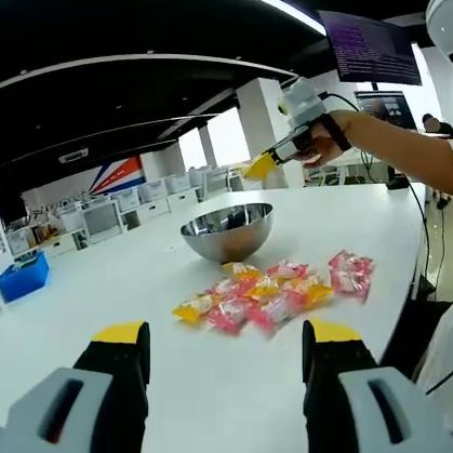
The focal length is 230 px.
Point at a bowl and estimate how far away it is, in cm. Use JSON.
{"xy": [227, 235], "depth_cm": 38.8}
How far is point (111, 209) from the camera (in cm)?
224.3
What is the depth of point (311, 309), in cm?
25.8
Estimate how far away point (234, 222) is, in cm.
53.5
